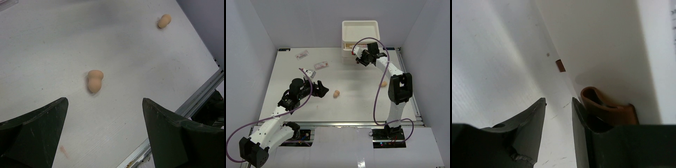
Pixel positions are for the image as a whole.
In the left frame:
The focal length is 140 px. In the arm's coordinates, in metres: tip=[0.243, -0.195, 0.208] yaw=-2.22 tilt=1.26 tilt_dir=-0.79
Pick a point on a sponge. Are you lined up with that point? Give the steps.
Sponge: pixel (94, 80)
Spot straight below the gripper: (74, 118)
Error right in the image ≈ 0.034 m
Error up in the image ≈ 0.086 m
Image right, in the arm's axes = (cos(yaw), sin(yaw)) = (cos(-2.22), sin(-2.22)) = (-0.605, -0.797)
Image up, in the arm's axes = (-sin(yaw), cos(yaw)) = (0.797, -0.605)
Move = error right × image right + error up × image up = 0.034 × (-0.605, -0.797) + 0.086 × (0.797, -0.605) = (0.048, -0.079) m
Goal = tip + move = (0.243, -0.195) + (0.048, -0.079) = (0.291, -0.274) m
Distance to move = √(0.048² + (-0.079)²) = 0.092 m
Lined up (within 0.02 m)? 0.092 ≥ 0.02, so no
